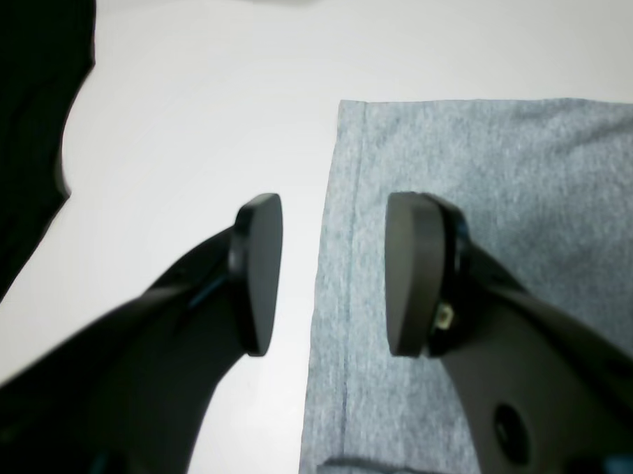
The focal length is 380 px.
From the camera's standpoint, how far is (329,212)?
0.268 meters

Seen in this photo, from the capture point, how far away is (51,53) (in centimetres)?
41.8

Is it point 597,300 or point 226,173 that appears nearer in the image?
point 597,300

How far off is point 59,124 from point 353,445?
1.265ft

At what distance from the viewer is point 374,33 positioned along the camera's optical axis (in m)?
0.300

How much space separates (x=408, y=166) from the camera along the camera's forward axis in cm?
25.8

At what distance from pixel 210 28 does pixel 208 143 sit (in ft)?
0.393

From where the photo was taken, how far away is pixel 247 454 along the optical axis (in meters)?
0.240

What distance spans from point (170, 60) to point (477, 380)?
14.90 inches

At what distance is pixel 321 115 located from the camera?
0.961ft

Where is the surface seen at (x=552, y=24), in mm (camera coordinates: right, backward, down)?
(168, -255, -151)

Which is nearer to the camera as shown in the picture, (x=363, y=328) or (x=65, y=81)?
(x=363, y=328)

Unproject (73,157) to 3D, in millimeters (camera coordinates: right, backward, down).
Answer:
(-218, -362, -72)

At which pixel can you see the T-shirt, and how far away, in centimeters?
(544, 230), 22.0 centimeters

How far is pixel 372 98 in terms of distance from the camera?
0.929 feet

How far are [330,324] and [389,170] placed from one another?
11.3 cm

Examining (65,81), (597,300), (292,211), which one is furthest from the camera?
(65,81)

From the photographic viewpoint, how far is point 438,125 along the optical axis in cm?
26.0
